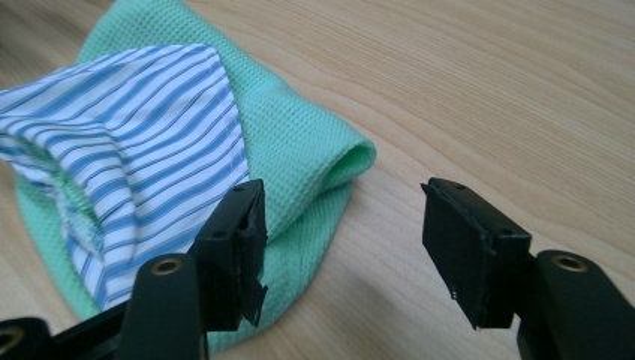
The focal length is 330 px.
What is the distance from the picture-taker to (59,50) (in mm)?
206

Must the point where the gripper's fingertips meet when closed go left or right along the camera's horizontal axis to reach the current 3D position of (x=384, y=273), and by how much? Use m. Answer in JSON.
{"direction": "right", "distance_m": 0.019}

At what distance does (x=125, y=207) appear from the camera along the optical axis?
0.397 ft

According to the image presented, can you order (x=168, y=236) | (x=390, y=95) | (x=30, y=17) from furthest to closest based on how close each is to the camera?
(x=30, y=17)
(x=390, y=95)
(x=168, y=236)

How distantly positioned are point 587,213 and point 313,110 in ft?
0.441

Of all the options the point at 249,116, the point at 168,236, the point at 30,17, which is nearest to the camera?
the point at 168,236

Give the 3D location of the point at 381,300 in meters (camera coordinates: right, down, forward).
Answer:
(0.026, 0.048, 0.130)

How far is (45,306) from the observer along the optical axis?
5.01 inches

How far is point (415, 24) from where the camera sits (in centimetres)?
22.0

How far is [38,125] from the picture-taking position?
136mm

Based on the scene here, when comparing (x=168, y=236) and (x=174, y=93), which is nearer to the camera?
(x=168, y=236)

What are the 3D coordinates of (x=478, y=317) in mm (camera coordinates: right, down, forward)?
(34, 29, 69)

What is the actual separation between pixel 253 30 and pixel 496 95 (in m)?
0.157

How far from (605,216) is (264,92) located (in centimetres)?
16.8

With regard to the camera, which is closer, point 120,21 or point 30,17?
point 120,21

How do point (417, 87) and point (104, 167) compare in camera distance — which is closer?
point (104, 167)

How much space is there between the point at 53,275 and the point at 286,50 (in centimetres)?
16.7

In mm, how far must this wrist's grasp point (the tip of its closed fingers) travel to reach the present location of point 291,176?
22

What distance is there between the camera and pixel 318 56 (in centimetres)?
20.4

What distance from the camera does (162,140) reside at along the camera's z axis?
0.494ft

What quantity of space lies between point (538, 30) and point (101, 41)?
0.266 m

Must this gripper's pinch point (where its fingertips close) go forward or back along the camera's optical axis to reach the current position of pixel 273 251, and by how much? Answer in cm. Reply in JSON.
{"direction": "forward", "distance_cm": 1.9}

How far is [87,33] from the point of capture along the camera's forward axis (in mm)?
215

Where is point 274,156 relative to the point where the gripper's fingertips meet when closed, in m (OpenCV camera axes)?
(-0.027, -0.016, 0.026)

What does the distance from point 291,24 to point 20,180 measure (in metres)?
0.174

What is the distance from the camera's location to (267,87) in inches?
6.11

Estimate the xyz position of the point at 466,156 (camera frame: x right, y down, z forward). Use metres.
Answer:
(0.076, -0.012, 0.165)
